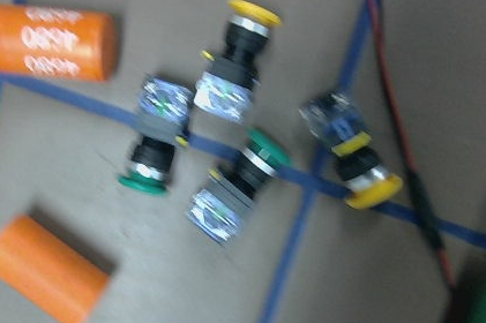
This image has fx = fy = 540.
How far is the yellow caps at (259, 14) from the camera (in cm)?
37.0
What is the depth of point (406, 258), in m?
0.39
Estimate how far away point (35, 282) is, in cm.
36.3
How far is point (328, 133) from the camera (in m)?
0.36
